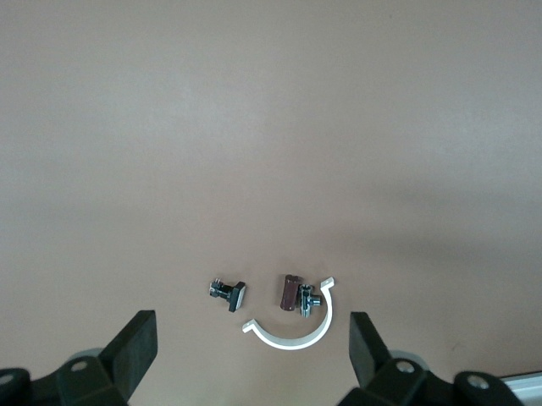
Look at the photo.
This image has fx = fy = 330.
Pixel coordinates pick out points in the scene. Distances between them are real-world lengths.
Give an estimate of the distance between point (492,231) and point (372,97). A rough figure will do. approximately 318 mm
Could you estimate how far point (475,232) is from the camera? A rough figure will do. approximately 577 mm
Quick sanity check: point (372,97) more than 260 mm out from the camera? yes
